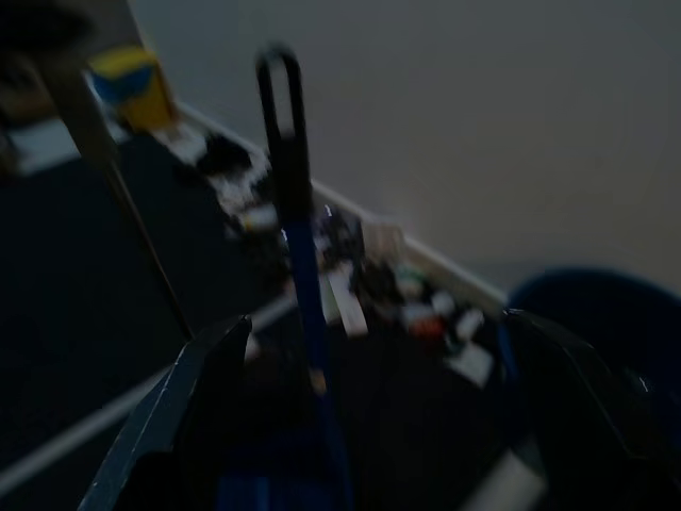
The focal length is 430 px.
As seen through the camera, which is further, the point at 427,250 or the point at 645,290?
the point at 427,250

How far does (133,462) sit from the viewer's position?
0.208 ft

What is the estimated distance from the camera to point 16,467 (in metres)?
0.71

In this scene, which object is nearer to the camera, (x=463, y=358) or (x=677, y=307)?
(x=677, y=307)

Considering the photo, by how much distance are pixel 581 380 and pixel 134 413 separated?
79 millimetres

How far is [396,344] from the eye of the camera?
831 millimetres

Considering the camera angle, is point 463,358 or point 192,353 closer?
point 192,353

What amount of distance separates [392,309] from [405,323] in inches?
1.62

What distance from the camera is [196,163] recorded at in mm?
1296

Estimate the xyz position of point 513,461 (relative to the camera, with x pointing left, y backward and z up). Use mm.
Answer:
(-270, -663, -324)

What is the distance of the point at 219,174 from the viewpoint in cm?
130.6

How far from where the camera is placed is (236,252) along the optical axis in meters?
1.05

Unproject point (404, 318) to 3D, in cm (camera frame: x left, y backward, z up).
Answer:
(-13.1, -85.7, -13.3)

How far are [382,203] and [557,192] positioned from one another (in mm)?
401

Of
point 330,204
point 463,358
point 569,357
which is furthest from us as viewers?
point 330,204

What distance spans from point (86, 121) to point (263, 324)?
0.66m

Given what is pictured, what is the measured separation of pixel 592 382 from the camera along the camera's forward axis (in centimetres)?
7.6

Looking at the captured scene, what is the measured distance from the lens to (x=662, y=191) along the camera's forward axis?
0.52 metres

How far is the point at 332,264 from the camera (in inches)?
38.32

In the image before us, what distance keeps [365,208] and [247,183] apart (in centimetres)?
37.6

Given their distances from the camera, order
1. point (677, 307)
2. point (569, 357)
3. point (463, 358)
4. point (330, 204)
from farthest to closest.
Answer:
point (330, 204)
point (463, 358)
point (677, 307)
point (569, 357)

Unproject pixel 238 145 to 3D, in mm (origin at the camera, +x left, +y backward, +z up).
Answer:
(305, -1312, 324)

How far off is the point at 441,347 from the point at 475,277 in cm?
15.3
